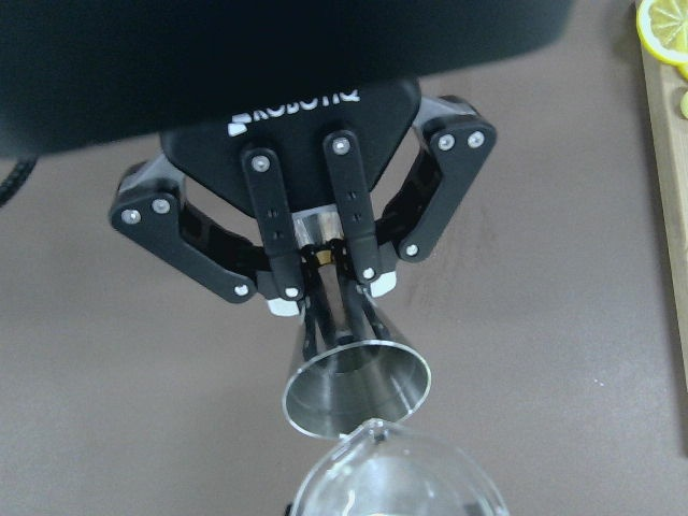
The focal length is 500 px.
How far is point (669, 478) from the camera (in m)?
0.339
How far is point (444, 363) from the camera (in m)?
0.339
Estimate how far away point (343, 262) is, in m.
0.196
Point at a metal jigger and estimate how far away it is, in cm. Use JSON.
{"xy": [357, 371], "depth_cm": 18.2}
